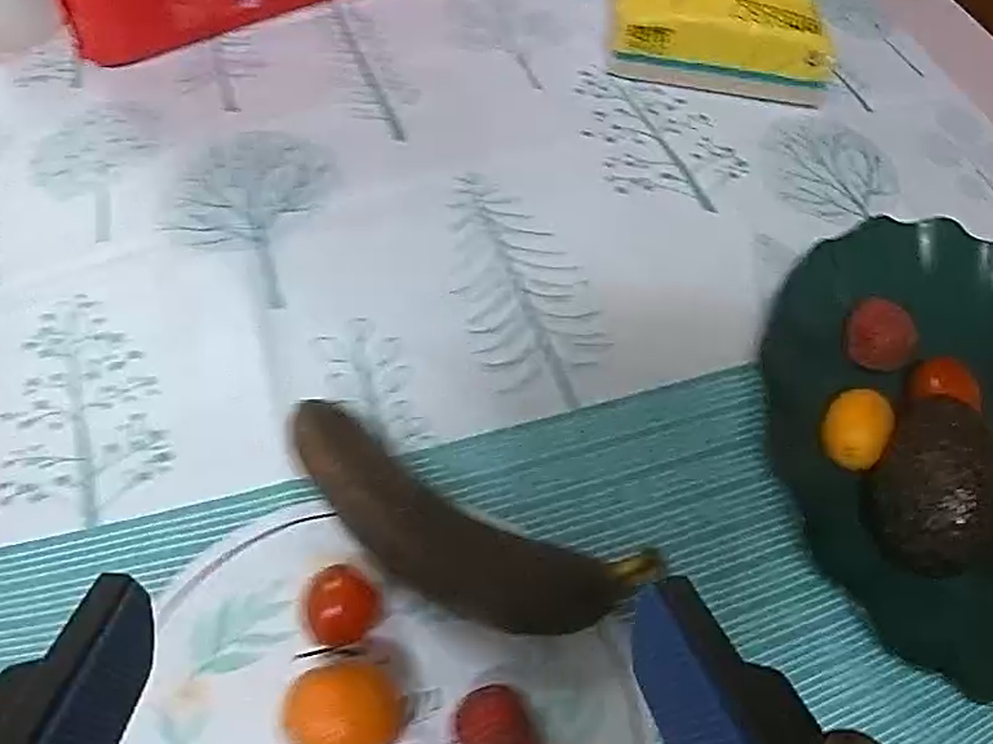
Which way should the wrist camera pan, left or right, to bring the red tomato at column 340, row 606 to the middle of the image?
left
Answer false or true: the orange at column 340, row 712 would be the shorter one if set beside the yellow box at column 713, row 5.
true
Compared with the spot now at the image centre, does the red tomato at column 340, row 606 slip out of the picture earlier or later when the camera turns left?
later
